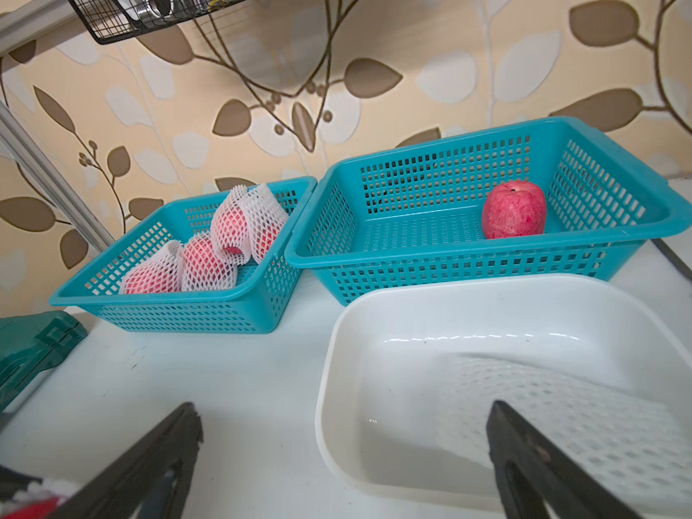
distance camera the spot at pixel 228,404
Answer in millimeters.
320 millimeters
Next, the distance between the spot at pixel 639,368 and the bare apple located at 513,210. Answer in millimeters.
175 millimeters
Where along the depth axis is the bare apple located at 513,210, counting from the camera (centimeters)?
33.9 centimeters
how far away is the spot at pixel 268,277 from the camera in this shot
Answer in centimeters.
34.3 centimeters
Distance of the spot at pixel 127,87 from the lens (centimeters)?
49.1 centimeters
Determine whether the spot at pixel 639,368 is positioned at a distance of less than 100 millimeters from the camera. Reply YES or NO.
NO
